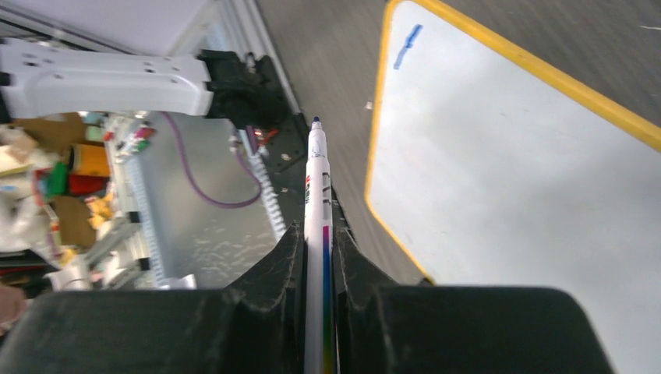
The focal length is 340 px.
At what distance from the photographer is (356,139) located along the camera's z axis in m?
0.475

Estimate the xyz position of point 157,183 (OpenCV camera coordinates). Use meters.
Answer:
(-0.385, -0.017, 0.763)

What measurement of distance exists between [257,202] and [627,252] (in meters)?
0.490

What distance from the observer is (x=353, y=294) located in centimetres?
7.5

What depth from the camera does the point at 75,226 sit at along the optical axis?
7.922ft

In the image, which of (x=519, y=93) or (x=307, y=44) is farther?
(x=307, y=44)

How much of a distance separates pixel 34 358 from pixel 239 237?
23.05 inches

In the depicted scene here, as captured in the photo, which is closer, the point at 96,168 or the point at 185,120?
the point at 185,120

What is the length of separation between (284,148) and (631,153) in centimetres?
44.7

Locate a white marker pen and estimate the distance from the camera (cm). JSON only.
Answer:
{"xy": [318, 182], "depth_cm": 13.1}

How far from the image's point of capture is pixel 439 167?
0.870 feet

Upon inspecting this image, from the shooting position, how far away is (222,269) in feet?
2.039

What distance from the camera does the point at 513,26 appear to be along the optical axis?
1.212 ft

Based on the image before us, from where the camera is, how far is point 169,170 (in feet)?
2.414

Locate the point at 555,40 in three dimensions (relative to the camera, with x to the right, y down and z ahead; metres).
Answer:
(0.238, -0.157, 0.347)

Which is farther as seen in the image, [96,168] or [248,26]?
[96,168]

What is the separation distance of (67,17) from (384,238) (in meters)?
0.662

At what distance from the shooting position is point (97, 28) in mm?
628
